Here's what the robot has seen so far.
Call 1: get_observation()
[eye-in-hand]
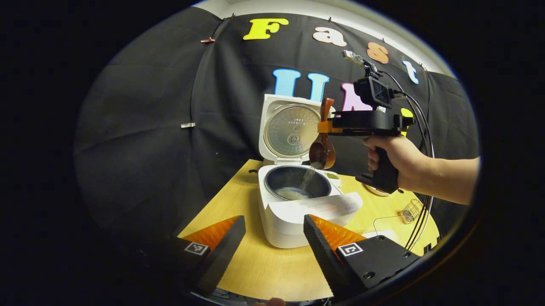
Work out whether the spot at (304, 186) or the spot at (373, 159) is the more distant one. The spot at (304, 186)
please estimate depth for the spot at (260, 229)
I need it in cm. Around 34.9 centimetres
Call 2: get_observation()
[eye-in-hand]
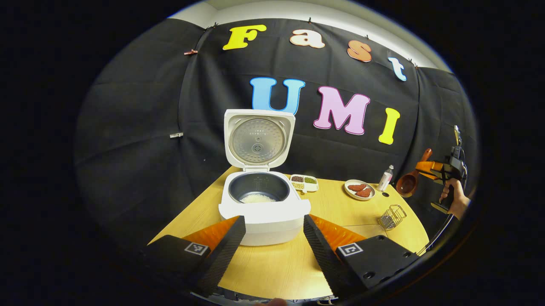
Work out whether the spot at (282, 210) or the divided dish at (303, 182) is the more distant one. The divided dish at (303, 182)
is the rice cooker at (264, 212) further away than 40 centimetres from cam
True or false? False
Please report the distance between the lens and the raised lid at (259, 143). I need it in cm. Around 48.2 centimetres
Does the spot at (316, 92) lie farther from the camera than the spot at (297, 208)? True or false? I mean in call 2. True
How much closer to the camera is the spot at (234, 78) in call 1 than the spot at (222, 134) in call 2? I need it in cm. 15.7 centimetres
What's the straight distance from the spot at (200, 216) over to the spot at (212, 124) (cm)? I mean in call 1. Around 64.0 centimetres
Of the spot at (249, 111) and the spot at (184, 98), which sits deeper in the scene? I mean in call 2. The spot at (184, 98)
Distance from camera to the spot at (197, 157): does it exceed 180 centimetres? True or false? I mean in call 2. False
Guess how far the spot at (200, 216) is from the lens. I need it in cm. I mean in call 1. Around 35.6 centimetres
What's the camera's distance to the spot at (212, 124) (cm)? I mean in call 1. Around 78.7 centimetres
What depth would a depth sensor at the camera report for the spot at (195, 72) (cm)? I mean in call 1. Around 59.7 centimetres
